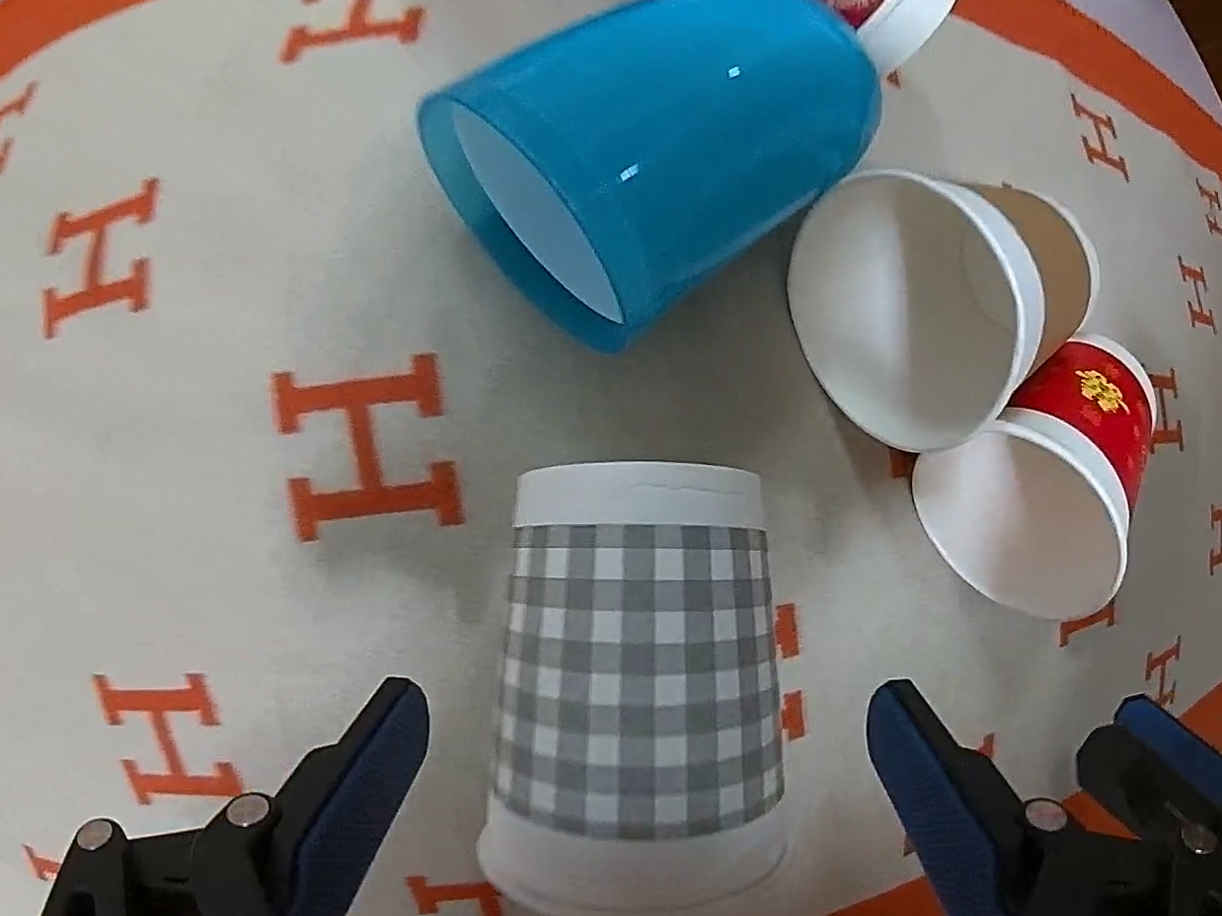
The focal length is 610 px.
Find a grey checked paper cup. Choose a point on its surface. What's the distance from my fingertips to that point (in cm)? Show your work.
Where the fingertips would meet: at (638, 682), depth ≈ 13.1 cm
Grey checked paper cup: at (638, 684), depth ≈ 10.4 cm
Ahead = object depth - fingertip depth = 10.4 - 13.1 = -2.7 cm
Right of the fingertips ≈ 0.0 cm
Down from the fingertips ≈ -0.7 cm
Distance = sqrt(ahead^2 + right^2 + down^2) = sqrt((-2.7)^2 + 0.0^2 + (-0.7)^2) = 2.8 cm
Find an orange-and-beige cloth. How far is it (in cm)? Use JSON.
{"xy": [149, 446], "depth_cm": 12.8}
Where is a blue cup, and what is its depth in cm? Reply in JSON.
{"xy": [653, 150], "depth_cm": 9.8}
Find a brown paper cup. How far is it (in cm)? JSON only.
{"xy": [929, 310], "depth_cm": 13.5}
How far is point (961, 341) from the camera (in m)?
0.129
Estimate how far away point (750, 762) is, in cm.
10.9
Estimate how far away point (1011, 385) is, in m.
0.114
